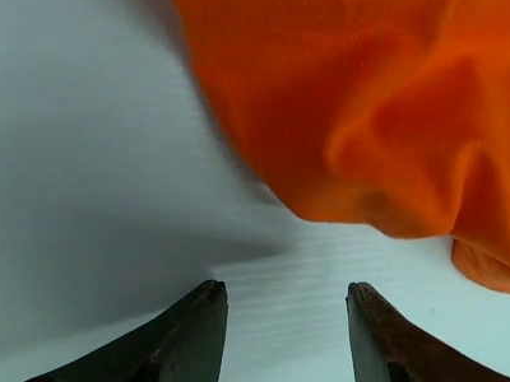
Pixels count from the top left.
How far forward until the jaws are level with the orange cloth at (471, 82)?
(1) 6 cm
(2) 4 cm
(2) 4 cm

Please check if the fingers are aligned to the orange cloth at (471, 82) within 2.9 cm.
(1) No
(2) Yes
(1) No

